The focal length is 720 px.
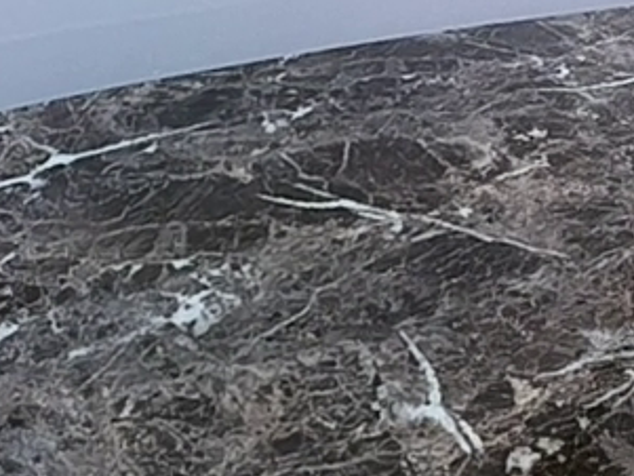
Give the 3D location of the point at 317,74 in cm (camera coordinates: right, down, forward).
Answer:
(0.1, -12.0, 52.4)

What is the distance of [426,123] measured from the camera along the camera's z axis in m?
0.47

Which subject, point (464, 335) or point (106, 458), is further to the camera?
point (464, 335)

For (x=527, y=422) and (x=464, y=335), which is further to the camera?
(x=464, y=335)

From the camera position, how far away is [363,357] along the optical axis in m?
0.31

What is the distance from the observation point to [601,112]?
0.49 m

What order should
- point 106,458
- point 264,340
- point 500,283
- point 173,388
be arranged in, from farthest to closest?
point 500,283 > point 264,340 > point 173,388 > point 106,458

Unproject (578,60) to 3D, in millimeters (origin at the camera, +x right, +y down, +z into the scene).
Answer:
(218, -141, 559)

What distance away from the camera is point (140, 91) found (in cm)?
50.0

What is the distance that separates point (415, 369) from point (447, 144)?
18.7 cm

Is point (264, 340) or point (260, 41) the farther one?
point (260, 41)

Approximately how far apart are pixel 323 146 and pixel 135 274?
0.502 feet

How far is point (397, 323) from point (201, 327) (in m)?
0.09

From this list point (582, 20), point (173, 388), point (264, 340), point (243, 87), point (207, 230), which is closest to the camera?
point (173, 388)

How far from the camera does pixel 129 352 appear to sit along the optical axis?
0.31 meters

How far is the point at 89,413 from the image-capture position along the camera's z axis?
28.1 cm

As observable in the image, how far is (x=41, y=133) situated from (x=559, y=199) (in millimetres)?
330

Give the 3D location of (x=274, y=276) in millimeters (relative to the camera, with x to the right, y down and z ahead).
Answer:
(-20, 19, 350)

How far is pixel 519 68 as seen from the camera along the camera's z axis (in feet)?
1.78

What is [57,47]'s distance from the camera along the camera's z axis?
0.50 m

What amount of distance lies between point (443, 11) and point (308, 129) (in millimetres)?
239

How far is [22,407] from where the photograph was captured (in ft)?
0.92

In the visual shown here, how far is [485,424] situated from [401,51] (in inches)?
13.87
